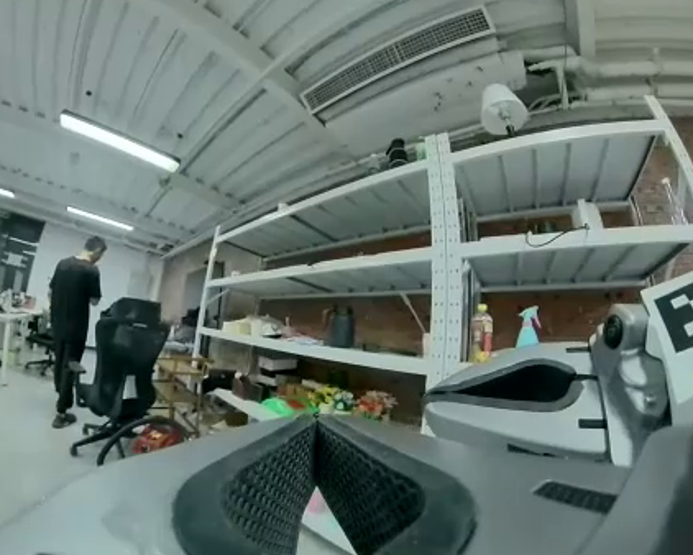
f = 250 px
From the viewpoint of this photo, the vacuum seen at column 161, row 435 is 91 centimeters away.
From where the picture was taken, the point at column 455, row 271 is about 87 centimeters away.
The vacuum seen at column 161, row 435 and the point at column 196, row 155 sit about 282 centimeters from each other.
